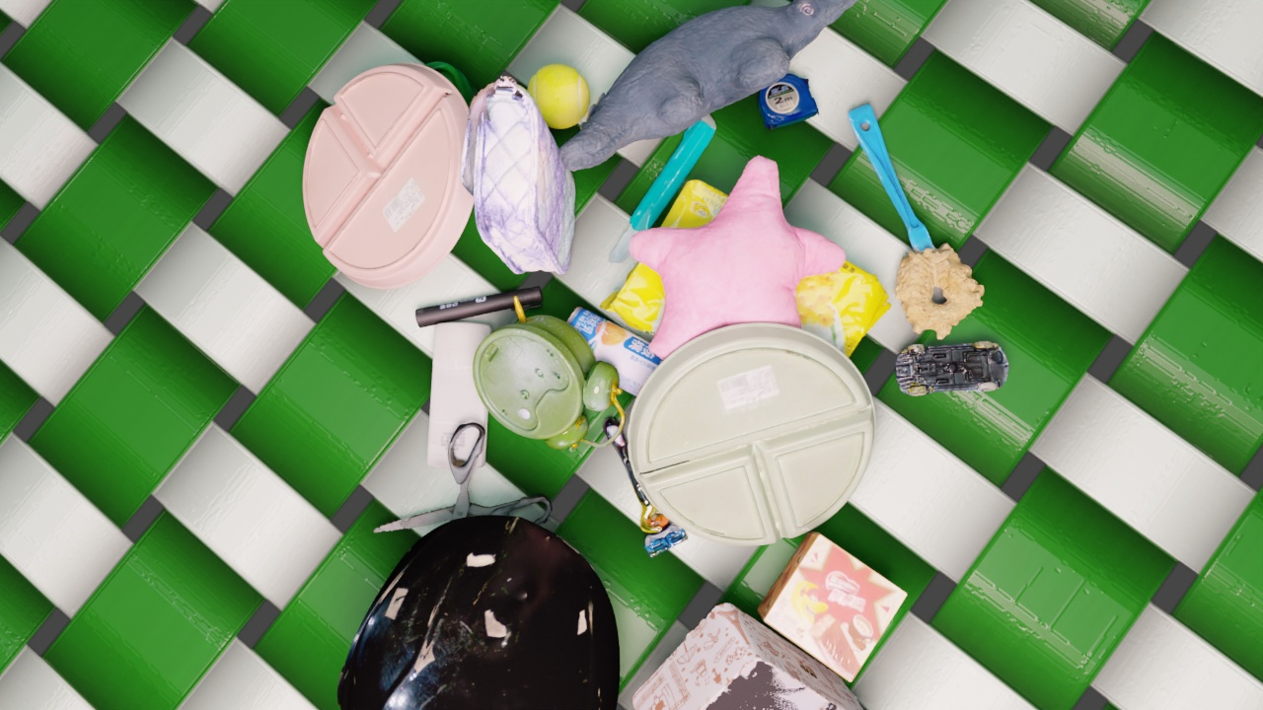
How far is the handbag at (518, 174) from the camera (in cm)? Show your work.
Opposite edges: (499, 77), (560, 275)
Physical size across the line of sight ≈ 19.6 cm
Size in the image = √((560 - 499)² + (275 - 77)²) = 207 px
Focal length ≈ 910 px
Depth = focal length · physical size / size in the image = 910 · 19.6 / 207 = 86.2 cm
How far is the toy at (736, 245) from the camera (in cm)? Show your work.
Opposite edges: (652, 351), (828, 238)
Physical size across the line of sight ≈ 18.9 cm
Size in the image = √((828 - 652)² + (351 - 238)²) = 209 px
Depth = focal length · physical size / size in the image = 910 · 18.9 / 209 = 82.3 cm
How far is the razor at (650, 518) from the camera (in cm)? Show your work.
Opposite edges: (603, 422), (677, 544)
Physical size across the line of sight ≈ 14.1 cm
Size in the image = √((677 - 603)² + (544 - 422)²) = 143 px
Depth = focal length · physical size / size in the image = 910 · 14.1 / 143 = 89.7 cm
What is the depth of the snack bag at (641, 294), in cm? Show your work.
Opposite edges: (662, 221), (866, 335)
Physical size across the line of sight ≈ 22.9 cm
Size in the image = √((866 - 662)² + (335 - 221)²) = 234 px
Depth = focal length · physical size / size in the image = 910 · 22.9 / 234 = 89.1 cm
